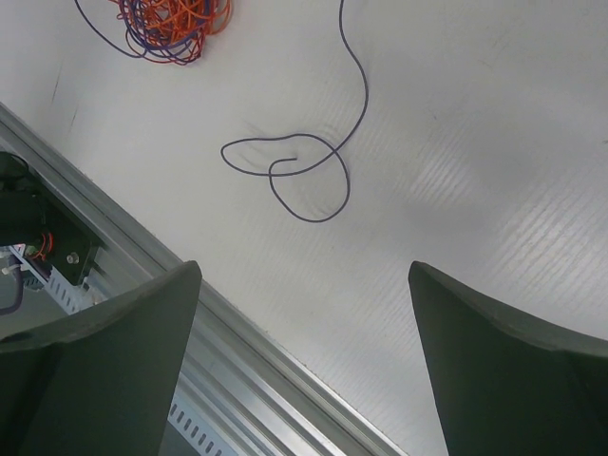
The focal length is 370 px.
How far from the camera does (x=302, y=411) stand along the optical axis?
0.328 metres

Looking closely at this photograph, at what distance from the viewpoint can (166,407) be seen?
116 millimetres

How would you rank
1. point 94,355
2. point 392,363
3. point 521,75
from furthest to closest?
point 392,363, point 521,75, point 94,355

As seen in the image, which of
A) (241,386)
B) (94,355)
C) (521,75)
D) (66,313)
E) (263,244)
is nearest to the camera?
(94,355)

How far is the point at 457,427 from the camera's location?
0.345ft

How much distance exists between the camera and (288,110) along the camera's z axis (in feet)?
0.991

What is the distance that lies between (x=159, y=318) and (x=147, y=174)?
296 millimetres

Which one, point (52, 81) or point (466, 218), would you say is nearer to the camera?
point (466, 218)

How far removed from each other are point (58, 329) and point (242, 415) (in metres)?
0.317

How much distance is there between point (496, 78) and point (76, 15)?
41.6 centimetres

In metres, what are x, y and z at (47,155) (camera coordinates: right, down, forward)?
(-0.315, -0.085, 0.435)

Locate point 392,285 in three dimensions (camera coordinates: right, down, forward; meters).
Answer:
(0.064, 0.045, 0.286)

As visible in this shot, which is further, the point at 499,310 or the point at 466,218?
the point at 466,218

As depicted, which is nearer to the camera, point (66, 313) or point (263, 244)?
point (263, 244)

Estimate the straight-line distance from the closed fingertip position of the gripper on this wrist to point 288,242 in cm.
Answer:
16.7

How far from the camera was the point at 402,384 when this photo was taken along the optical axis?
0.292m

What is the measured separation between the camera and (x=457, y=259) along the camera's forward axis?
0.266 m

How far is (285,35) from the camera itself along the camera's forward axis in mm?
296

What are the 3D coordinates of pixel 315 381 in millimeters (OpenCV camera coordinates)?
(5, 135, 321)

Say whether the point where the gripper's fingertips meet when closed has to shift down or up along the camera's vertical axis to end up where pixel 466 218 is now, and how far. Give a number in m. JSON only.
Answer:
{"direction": "up", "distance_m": 0.023}

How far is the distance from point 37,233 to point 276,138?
1.055 ft

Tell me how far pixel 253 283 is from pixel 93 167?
230mm

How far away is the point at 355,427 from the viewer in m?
0.310

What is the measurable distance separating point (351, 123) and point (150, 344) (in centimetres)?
22.5

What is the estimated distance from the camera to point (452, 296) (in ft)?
0.356

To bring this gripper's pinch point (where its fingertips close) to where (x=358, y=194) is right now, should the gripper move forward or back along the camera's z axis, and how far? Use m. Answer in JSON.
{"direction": "forward", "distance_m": 0.138}

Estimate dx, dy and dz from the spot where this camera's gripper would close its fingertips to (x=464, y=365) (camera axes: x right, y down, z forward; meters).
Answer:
(0.044, 0.020, -0.049)
